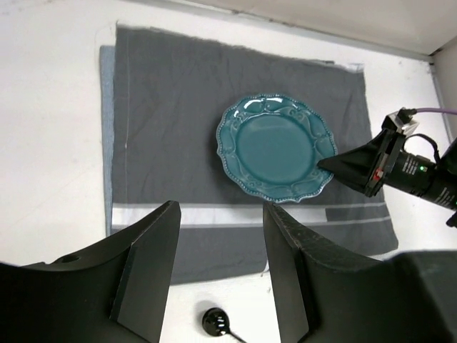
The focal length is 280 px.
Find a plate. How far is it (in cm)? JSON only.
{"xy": [273, 139], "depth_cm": 49.5}
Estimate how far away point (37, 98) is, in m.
0.403
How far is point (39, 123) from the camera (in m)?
0.395
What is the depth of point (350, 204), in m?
0.550
